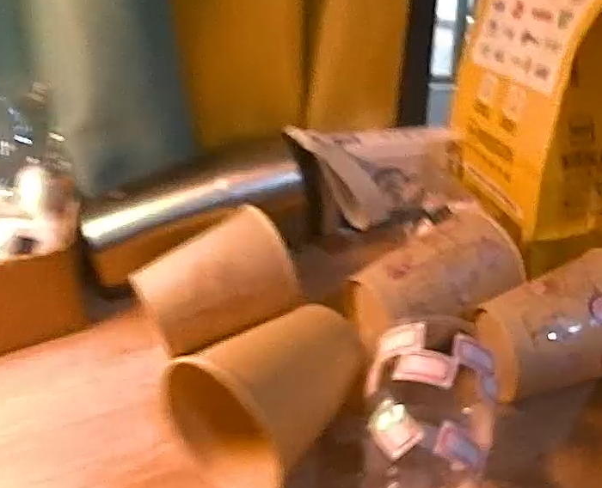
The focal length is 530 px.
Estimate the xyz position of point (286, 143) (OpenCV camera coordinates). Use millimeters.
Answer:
(-12, -73, 380)

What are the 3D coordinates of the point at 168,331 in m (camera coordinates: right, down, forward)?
(-0.073, 0.044, 0.282)

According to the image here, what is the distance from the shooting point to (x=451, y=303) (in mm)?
267

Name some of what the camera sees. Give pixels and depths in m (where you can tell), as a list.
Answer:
- yellow paper bag [543,72]: 0.297 m
- plain brown cup [261,398]: 0.191 m
- clear plastic cup [427,436]

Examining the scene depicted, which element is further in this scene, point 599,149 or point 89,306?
point 89,306

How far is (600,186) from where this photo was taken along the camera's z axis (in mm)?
323

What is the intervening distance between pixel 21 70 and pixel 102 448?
12.35 inches

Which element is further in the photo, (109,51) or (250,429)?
(109,51)

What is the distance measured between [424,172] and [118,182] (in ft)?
0.774

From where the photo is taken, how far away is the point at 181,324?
11.15 inches

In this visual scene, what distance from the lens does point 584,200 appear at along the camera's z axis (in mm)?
323

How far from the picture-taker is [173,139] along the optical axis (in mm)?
383

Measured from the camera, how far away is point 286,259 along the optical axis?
299mm

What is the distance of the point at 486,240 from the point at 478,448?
132 mm

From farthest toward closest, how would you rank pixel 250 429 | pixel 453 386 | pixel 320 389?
1. pixel 250 429
2. pixel 320 389
3. pixel 453 386

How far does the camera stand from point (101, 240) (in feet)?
1.122

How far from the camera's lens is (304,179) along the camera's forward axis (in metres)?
0.373

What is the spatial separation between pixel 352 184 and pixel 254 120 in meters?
0.097
